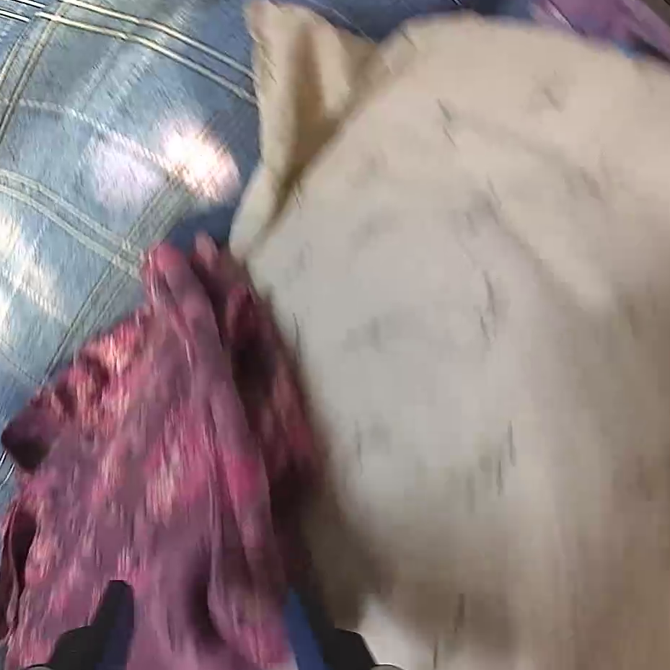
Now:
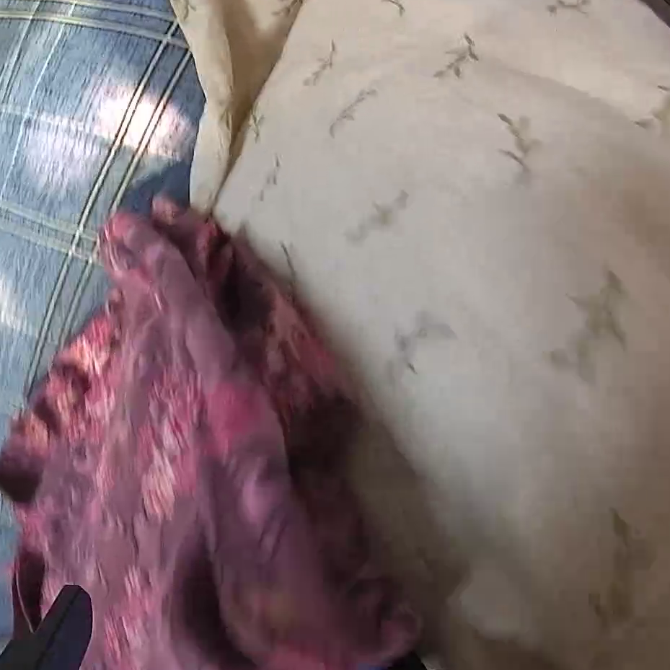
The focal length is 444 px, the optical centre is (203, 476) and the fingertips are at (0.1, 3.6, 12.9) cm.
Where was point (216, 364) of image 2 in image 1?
[232, 432]
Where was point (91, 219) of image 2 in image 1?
[138, 237]
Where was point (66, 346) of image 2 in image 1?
[94, 341]
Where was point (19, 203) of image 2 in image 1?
[76, 205]
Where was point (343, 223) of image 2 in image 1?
[346, 323]
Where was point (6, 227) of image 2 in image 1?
[60, 223]
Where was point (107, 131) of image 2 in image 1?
[169, 163]
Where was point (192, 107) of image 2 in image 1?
[247, 161]
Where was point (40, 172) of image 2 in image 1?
[101, 184]
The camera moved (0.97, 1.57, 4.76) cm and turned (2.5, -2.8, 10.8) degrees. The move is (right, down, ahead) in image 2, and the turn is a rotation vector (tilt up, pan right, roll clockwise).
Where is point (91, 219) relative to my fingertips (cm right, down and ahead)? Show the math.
Same point in image 1: (138, 237)
Lens distortion: too large to triangulate
Depth by eye: about 23.7 cm
Right of the camera: about -6.9 cm
Down from the camera: about -16.0 cm
Offset = (right, down, depth) - fingertips = (-6.9, -16.0, 23.7) - (0.1, 3.6, 12.9) = (-7.0, -19.6, 10.8) cm
Is that point where the fingertips would close? no
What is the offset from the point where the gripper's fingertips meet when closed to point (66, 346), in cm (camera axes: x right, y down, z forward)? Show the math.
Same point in image 1: (94, 341)
Lens distortion: small
With the camera's turn undone = (94, 341) rotated by (-2.5, 2.8, -10.8) degrees = (97, 383)
Parallax in y = 383 - 346 = 37 px
Pixels from centre = 383 - 476 = -93 px
Depth = (focal length * move down - pixels from centre * move ahead) / parallax = (444 * 1.57 - (-93) * 4.76) / 37 = (697.08 - (-442.68)) / 37 = 1139.76 / 37 = 30.8 cm
Right of the camera: about -10.1 cm
Down from the camera: about -9.6 cm
Offset = (right, down, depth) - fingertips = (-10.1, -9.6, 30.8) - (0.1, 3.6, 12.9) = (-10.2, -13.2, 17.9) cm
Is that point where the fingertips would close? no
